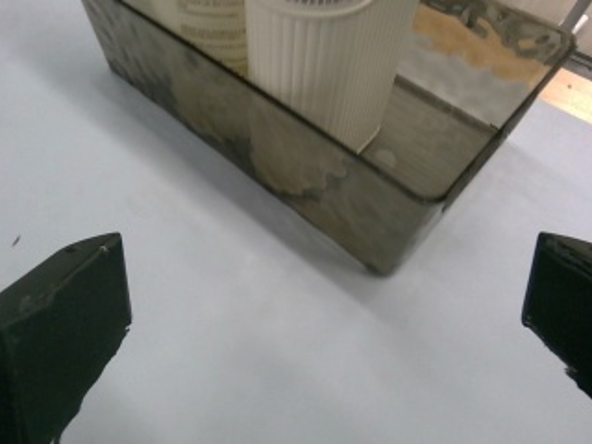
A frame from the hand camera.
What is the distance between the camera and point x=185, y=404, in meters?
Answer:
0.184 m
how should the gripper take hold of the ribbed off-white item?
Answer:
From above, gently around its sides
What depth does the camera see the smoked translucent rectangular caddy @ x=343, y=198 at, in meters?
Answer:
0.189 m
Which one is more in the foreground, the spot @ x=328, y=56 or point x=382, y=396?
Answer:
the spot @ x=328, y=56
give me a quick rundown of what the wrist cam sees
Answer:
A smoky see-through bin sits on a pale, mostly bare surface, with a ribbed off-white container and another pale item with printed text inside it. Two dark gripper fingers show at the left and right edges, and the bin runs out of the top of the frame.
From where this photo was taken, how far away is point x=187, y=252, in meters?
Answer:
0.223 m
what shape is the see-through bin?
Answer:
It's a rectangular box with an open top and slightly rounded corners.
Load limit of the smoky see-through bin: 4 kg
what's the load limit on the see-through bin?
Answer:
4 kg
